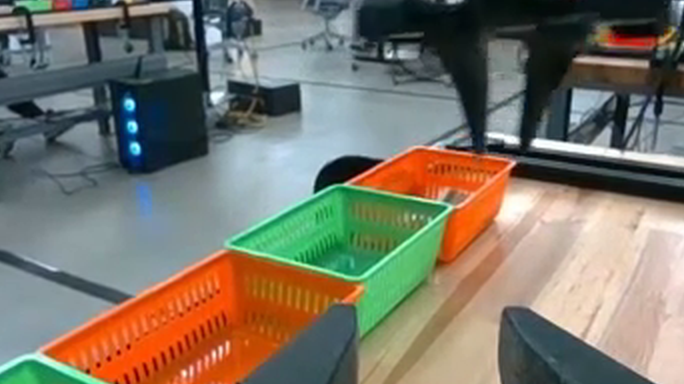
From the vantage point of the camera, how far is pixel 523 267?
1.762 ft

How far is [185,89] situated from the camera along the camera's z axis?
352.9 cm

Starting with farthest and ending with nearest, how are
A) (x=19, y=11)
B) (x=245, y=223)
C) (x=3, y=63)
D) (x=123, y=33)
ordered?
1. (x=123, y=33)
2. (x=3, y=63)
3. (x=19, y=11)
4. (x=245, y=223)

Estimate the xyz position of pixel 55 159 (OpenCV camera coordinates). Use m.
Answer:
(-1.599, -0.179, 3.731)

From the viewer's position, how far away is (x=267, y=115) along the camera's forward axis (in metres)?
4.61

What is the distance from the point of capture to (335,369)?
0.08m

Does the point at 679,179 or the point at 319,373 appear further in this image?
the point at 679,179

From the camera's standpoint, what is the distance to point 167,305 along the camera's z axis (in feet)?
1.32

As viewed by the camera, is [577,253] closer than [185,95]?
Yes

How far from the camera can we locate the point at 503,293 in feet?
1.62

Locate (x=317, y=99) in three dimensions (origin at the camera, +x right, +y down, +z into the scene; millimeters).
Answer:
(-186, -721, 5152)

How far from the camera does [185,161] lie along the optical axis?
11.893 ft

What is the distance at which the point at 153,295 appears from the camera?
394 mm

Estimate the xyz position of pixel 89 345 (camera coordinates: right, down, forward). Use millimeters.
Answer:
(-138, 84, 357)

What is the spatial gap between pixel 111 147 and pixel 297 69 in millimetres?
2324

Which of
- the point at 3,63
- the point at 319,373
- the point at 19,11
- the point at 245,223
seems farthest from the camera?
the point at 3,63

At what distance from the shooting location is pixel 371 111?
4682 millimetres

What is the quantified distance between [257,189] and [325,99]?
6.856 feet

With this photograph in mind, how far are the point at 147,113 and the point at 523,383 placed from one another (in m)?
3.51

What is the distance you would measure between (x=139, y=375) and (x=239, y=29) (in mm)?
5463

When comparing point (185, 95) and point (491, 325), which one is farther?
point (185, 95)

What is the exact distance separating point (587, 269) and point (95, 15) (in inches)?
130.11

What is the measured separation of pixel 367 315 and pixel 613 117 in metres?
2.61
